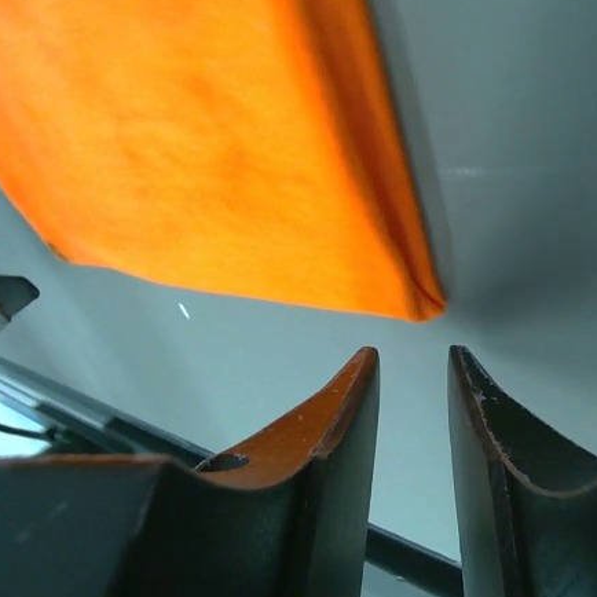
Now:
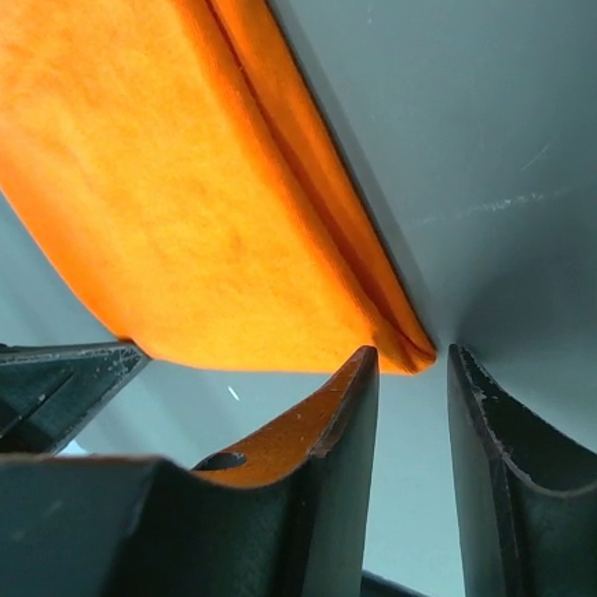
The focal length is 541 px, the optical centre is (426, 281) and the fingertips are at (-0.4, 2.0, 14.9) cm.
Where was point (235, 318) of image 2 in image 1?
[220, 238]
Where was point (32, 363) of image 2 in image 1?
out of view
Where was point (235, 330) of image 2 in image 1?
[217, 251]
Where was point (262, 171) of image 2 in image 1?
[301, 90]
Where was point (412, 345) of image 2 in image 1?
[425, 295]
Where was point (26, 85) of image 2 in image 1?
out of view
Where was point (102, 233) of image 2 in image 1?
[50, 115]
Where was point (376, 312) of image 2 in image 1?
[396, 259]
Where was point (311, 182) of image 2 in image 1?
[356, 111]
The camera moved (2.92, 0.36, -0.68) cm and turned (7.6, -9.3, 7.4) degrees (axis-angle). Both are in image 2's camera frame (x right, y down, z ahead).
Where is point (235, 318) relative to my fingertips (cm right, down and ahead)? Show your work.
In image 1: (220, 238)
Lens distortion: small
Corrected for the turn = (220, 238) rotated by (-7.6, 9.3, -7.4) degrees = (316, 330)
Parallax in x = 316 - 235 = 81 px
Pixels from centre = 316 - 426 = -110 px
Depth = (focal length * move right - pixels from centre * move ahead) / parallax = (541 * 2.92 - (-110) * (-0.68)) / 81 = (1579.72 - 74.8) / 81 = 1504.92 / 81 = 18.6 cm
Right of the camera = (x - centre x) * depth / focal length = (235 - 426) * 18.6 / 541 = -6.6 cm
Down from the camera = (y - centre y) * depth / focal length = (318 - 281) * 18.6 / 541 = 1.3 cm
Offset = (right, down, depth) - fingertips = (-6.6, 1.3, 18.6) - (-0.4, 2.0, 14.9) = (-6.2, -0.7, 3.7) cm
Between the fingers? no
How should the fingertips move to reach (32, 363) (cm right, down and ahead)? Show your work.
In image 1: out of view, so can't triangulate
Depth by eye: about 27.7 cm
Right of the camera: about -20.5 cm
Down from the camera: about 4.3 cm
Offset = (right, down, depth) - fingertips = (-20.5, 4.3, 27.7) - (-0.4, 2.0, 14.9) = (-20.1, 2.3, 12.8) cm
Between the fingers? no
